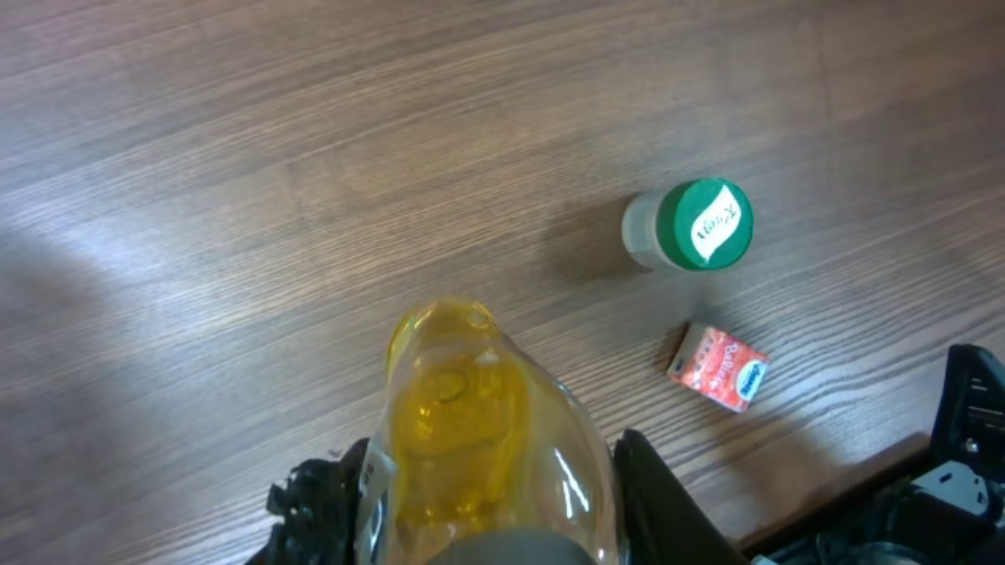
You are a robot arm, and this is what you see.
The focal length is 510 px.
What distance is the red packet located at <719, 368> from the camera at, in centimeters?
approximately 42.4 centimeters
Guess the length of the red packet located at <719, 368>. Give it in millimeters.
approximately 75 millimeters
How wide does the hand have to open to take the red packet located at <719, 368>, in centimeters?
approximately 5.4 centimeters
